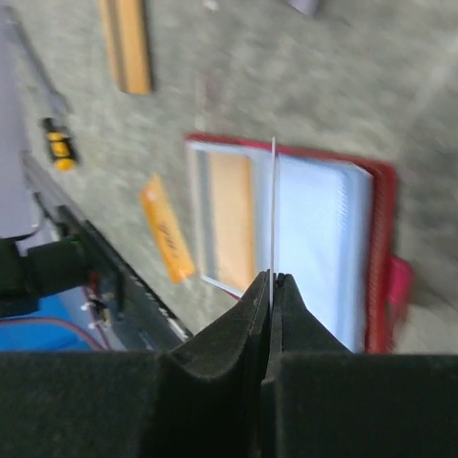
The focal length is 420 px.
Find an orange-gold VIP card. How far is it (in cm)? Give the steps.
Pixel: (160, 216)
Endpoints: (147, 183), (185, 278)
Span in the image = sqrt((185 - 147)^2 + (278 - 183)^2) = 102 px
True span ≈ 8.6 cm
Depth = focal length * true span / span in the image = 420 * 8.6 / 102 = 35.4 cm
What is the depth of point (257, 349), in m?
0.079
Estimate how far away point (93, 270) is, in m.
0.502
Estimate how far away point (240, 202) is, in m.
0.243
